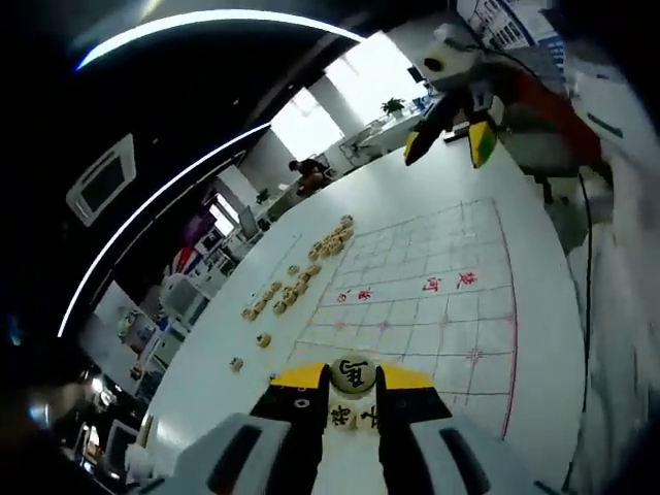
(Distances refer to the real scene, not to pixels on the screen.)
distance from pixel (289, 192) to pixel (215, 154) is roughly 2.33 m
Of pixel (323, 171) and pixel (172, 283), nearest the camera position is pixel (172, 283).
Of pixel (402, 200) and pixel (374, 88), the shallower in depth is pixel (402, 200).
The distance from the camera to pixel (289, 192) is 4.30 m.
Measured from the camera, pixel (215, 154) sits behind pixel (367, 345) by 3.87 m.
